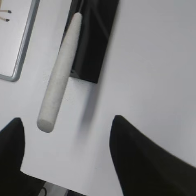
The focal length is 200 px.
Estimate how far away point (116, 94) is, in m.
0.336
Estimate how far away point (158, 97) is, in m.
0.328
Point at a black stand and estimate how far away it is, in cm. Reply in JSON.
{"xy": [95, 41], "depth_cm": 33.9}
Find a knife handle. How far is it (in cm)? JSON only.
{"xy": [59, 87], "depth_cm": 20.0}
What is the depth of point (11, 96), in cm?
35.7
